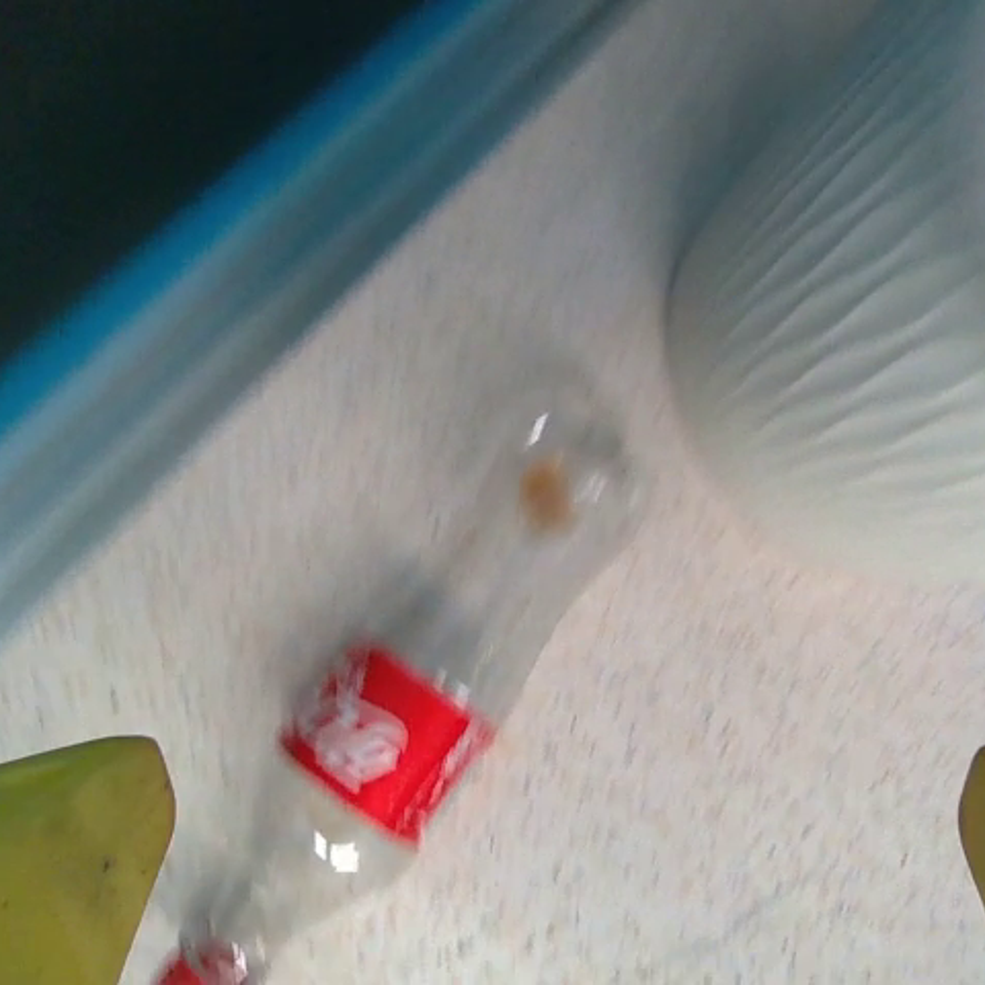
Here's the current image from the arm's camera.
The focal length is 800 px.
Question: I need to know whether the red-labelled bottle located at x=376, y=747 is less than 300 mm from the hand's fingertips. Return a boolean.
Answer: true

